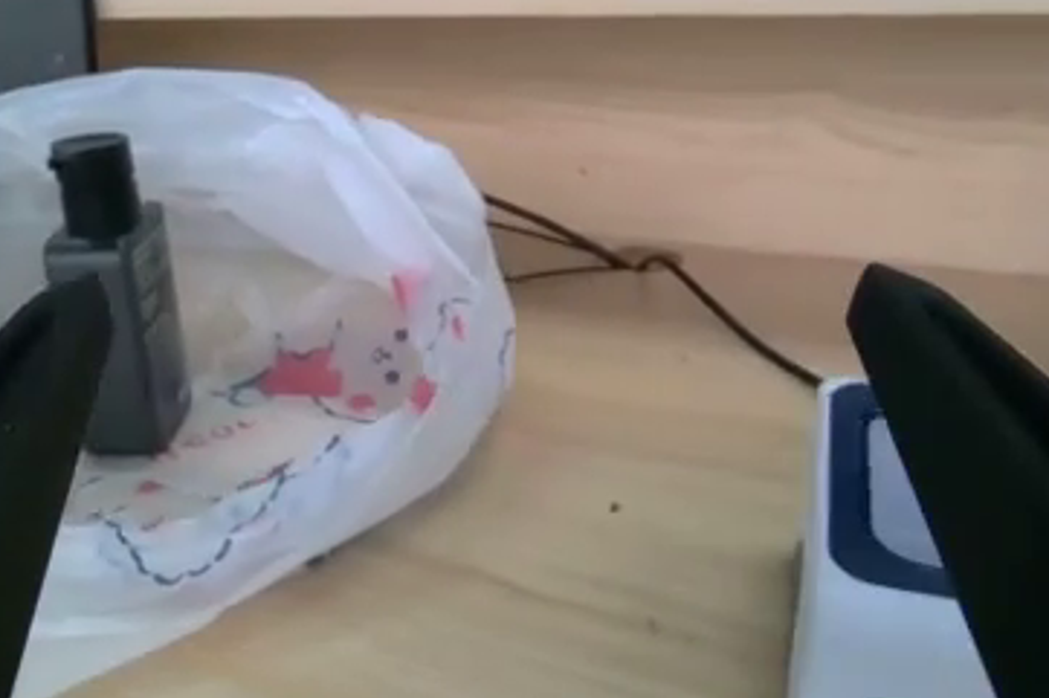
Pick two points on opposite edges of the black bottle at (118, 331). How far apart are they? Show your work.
Physical size ≈ 13.5 cm
Edges: (86, 138), (139, 452)
Apparent size = √((139 - 86)² + (452 - 138)²) = 318 px
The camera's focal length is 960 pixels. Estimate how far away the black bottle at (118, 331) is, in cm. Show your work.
Depth = focal length × physical size / apparent size = 960 × 13.5 / 318 = 40.8 cm
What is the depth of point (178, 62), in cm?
69.2
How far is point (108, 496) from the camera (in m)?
0.39
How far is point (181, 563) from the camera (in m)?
0.31
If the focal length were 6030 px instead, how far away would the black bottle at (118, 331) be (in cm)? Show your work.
Depth = focal length × physical size / apparent size = 6030 × 13.5 / 318 = 256.0 cm
